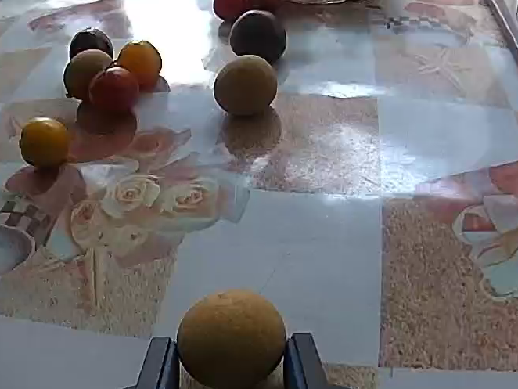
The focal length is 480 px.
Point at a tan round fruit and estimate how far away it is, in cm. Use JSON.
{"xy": [232, 338], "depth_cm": 11.1}
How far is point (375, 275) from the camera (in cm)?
14.5
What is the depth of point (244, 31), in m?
0.22
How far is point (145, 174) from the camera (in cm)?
18.8
